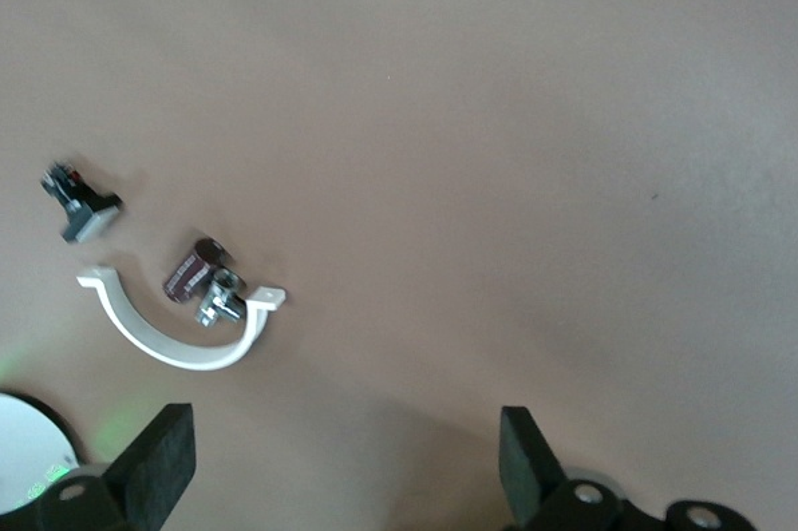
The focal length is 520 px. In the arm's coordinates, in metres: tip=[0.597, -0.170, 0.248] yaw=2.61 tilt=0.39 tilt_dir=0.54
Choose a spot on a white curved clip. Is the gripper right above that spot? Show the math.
White curved clip: at (102, 278)
Spot straight below the gripper: (429, 181)
Error right in the picture ~ -0.299 m
Error up in the picture ~ -0.105 m
Picture right, in the arm's axes = (cos(yaw), sin(yaw)) = (cos(2.61), sin(2.61)) = (-0.862, 0.507)
Picture up, in the arm's axes = (-sin(yaw), cos(yaw)) = (-0.507, -0.862)
Move = error right * picture right + error up * picture up = -0.299 * (-0.862, 0.507) + (-0.105) * (-0.507, -0.862) = (0.311, -0.061) m
New position = tip + move = (0.597, -0.170) + (0.311, -0.061) = (0.908, -0.231) m
Length of the move = sqrt(0.311**2 + (-0.061)**2) = 0.317 m
Lined up (within 0.02 m)? 0.317 >= 0.02, so no
